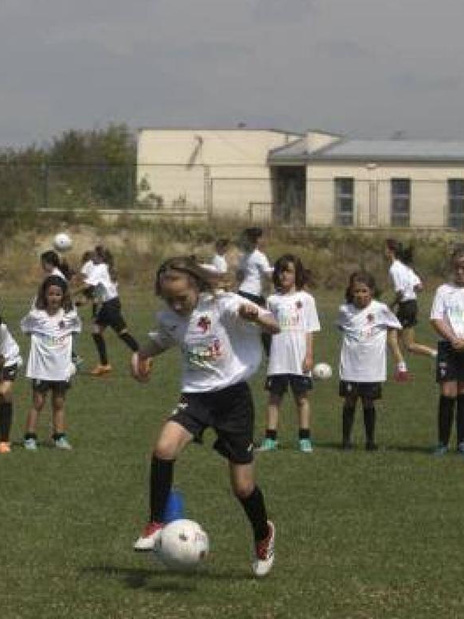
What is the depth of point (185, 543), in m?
9.05
